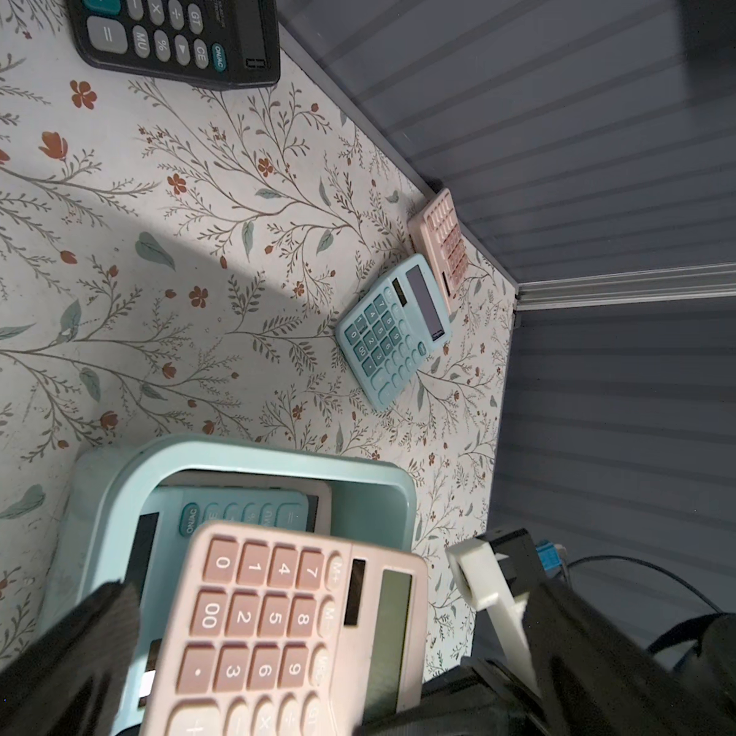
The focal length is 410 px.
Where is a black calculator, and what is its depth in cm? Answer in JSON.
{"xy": [197, 42], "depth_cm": 30.1}
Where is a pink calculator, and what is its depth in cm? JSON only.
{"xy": [434, 228], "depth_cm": 52.3}
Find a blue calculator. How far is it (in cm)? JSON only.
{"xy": [394, 328], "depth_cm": 47.8}
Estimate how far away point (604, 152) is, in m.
0.47
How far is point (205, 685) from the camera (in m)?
0.18
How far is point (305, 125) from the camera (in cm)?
40.4
